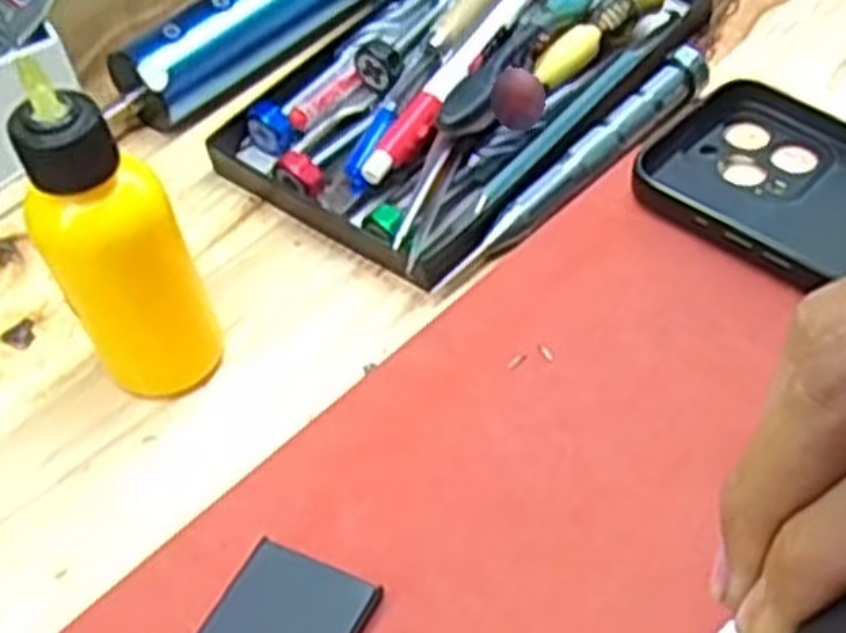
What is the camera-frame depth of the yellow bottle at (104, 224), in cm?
29.2
